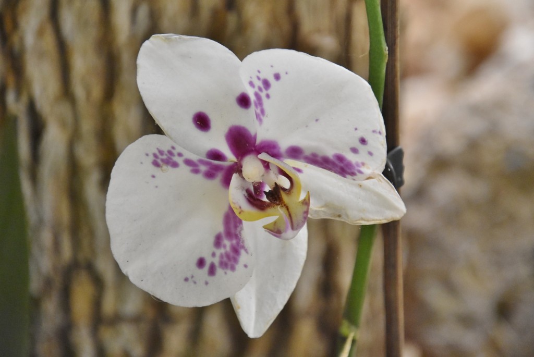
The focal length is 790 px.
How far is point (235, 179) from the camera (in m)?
0.224
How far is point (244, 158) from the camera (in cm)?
22.6
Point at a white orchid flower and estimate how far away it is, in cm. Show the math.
Location: (243, 173)
Edges: (134, 282), (348, 71)
Span in pixels = √((348 - 134)² + (282 - 71)²) = 301 px
Physical span ≈ 8.5 cm
Depth = focal length · physical span / span in pixels = 790 · 8.5 / 301 = 22.3 cm
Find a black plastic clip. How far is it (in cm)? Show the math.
Location: (395, 167)
Edges: (395, 187), (396, 147)
Span in pixels = √((396 - 395)² + (187 - 147)²) = 40 px
Physical span ≈ 1.3 cm
Depth = focal length · physical span / span in pixels = 790 · 1.3 / 40 = 25.7 cm
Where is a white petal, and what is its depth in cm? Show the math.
Location: (176, 224)
Edges: (133, 143), (216, 302)
Span in pixels = √((216 - 133)² + (302 - 143)²) = 179 px
Physical span ≈ 5.1 cm
Depth = focal length · physical span / span in pixels = 790 · 5.1 / 179 = 22.5 cm
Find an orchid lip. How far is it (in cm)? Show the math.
Location: (270, 197)
Edges: (242, 160), (299, 229)
Span in pixels = √((299 - 242)² + (229 - 160)²) = 89 px
Physical span ≈ 2.5 cm
Depth = focal length · physical span / span in pixels = 790 · 2.5 / 89 = 22.2 cm
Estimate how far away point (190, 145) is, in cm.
22.2
